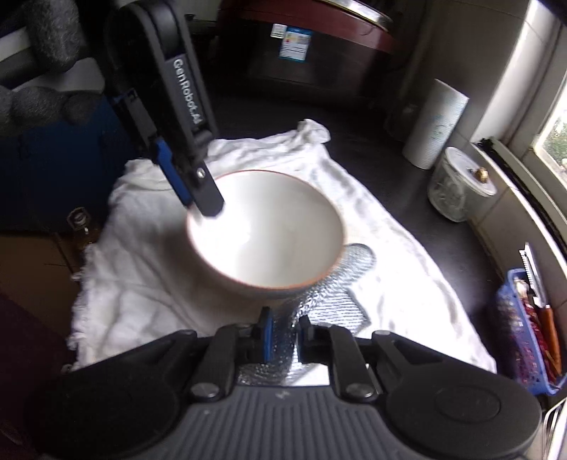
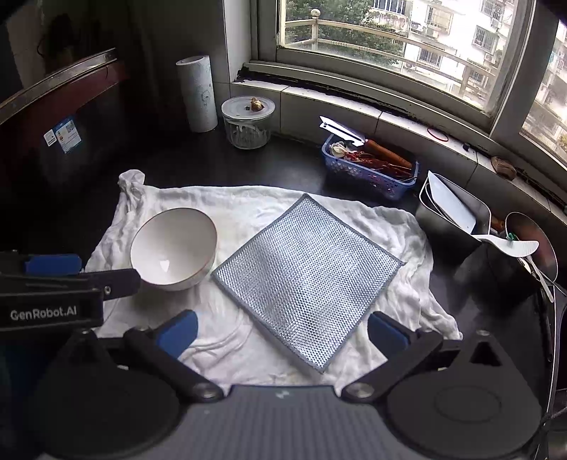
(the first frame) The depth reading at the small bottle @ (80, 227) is 84.6 cm.
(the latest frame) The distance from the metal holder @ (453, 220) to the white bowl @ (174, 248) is 42.2 cm.
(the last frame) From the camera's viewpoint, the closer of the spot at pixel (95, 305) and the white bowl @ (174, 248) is the spot at pixel (95, 305).
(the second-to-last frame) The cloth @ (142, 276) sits 20.4 cm from the camera.
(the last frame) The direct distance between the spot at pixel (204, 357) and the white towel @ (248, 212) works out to 23.0 cm.
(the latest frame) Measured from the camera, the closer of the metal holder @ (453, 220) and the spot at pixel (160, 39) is the metal holder @ (453, 220).
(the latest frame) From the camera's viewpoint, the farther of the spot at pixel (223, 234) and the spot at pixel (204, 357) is the spot at pixel (223, 234).
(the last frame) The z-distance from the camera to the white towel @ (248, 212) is 41.5 cm.
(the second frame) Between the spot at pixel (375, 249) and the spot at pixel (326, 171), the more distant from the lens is the spot at pixel (326, 171).
